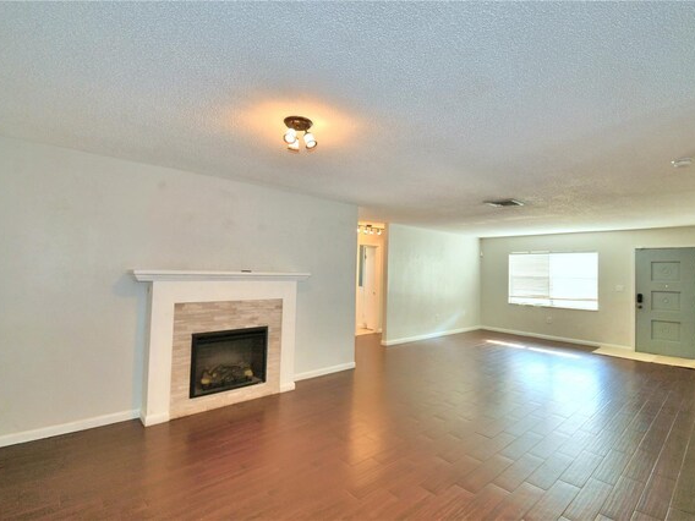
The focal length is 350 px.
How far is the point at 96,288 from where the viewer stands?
11.1 feet

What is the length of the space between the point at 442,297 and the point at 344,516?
22.0ft

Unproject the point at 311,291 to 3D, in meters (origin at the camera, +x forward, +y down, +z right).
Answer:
(4.90, 0.43, -0.50)

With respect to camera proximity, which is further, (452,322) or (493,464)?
(452,322)

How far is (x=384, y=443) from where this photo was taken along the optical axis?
305 centimetres

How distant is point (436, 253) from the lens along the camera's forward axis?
825 centimetres

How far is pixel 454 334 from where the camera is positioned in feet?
27.8

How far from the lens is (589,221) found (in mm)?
6196

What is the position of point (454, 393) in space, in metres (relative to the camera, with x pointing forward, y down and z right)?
(4.37, 1.67, 1.35)

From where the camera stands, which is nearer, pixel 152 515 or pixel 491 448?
pixel 152 515

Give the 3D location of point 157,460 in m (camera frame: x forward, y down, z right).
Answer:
(2.78, 1.56, -1.48)

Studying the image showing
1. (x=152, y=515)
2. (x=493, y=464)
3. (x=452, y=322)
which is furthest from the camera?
(x=452, y=322)

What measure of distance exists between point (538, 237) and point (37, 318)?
9.01 m

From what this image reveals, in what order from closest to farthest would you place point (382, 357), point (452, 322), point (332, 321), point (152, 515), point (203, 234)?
point (152, 515) → point (203, 234) → point (332, 321) → point (382, 357) → point (452, 322)

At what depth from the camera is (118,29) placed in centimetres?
156

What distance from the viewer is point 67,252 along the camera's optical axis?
3.25 m

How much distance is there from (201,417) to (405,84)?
355 cm

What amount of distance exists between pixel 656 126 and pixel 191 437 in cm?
431

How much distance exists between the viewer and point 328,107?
2186 millimetres

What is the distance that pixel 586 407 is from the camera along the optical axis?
3.93 meters

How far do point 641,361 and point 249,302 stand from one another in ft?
22.5

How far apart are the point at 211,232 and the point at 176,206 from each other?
45 cm

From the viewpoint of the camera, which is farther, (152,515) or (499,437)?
(499,437)
